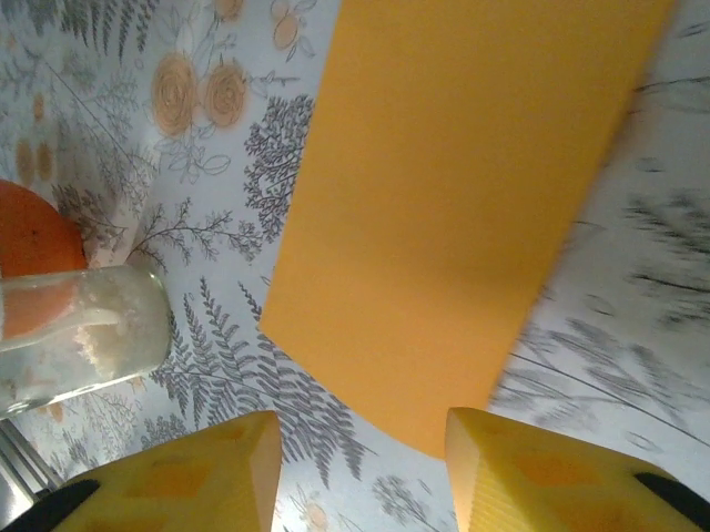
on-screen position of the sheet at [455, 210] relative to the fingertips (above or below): above
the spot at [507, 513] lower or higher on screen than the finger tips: lower
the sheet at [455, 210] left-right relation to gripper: right
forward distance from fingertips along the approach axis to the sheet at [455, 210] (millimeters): 59
